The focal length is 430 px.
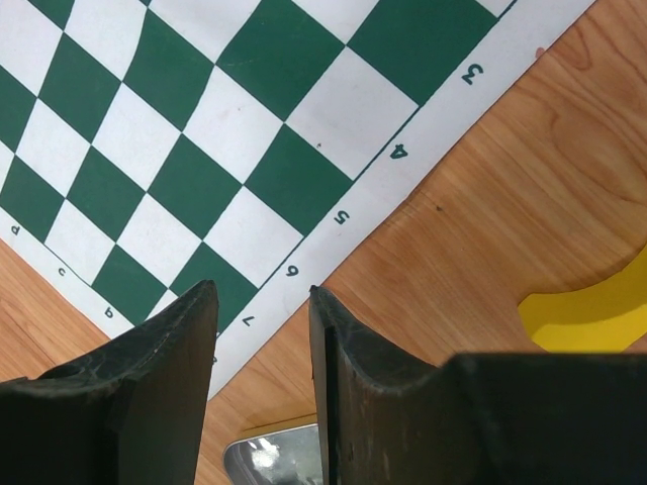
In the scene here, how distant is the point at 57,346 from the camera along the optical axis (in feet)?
0.857

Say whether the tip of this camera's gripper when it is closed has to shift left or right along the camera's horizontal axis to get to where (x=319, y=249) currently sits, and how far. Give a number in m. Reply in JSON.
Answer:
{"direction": "right", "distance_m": 0.019}

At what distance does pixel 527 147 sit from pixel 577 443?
0.153 meters

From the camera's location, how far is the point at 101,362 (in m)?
0.076

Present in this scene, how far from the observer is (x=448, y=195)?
0.583ft

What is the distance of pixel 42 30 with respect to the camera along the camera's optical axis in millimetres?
190

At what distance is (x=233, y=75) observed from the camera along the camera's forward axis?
0.584 feet

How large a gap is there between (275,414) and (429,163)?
0.512ft

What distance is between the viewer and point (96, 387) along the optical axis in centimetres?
5.4

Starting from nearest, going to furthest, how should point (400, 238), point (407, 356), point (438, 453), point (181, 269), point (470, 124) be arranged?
point (438, 453), point (407, 356), point (470, 124), point (400, 238), point (181, 269)

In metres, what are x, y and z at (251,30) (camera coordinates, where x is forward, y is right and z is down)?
(0.170, -0.029, -0.085)

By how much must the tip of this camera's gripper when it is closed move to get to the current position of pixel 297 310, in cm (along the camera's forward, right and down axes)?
(6.3, 0.9, 1.6)

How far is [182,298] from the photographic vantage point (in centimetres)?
12.1

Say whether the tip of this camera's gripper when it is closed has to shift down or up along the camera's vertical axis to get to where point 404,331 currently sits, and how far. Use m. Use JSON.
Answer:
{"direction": "down", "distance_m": 0.023}

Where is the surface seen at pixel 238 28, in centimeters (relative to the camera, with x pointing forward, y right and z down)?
(17.1, -3.5, -8.6)

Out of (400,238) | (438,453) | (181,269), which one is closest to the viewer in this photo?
(438,453)

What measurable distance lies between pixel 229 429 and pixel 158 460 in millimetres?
187

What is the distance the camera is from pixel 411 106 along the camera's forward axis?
6.60 inches

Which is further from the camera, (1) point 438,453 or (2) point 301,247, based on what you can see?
(2) point 301,247

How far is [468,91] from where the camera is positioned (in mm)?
162

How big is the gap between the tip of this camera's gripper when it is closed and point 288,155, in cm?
6.6

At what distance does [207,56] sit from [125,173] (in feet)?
0.236

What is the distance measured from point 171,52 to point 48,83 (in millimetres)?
72

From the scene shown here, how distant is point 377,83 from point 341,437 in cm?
13.6

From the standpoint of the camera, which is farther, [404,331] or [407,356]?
[404,331]

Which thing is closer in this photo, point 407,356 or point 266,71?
point 407,356

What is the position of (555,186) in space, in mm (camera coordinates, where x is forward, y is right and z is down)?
(168, 85, -21)
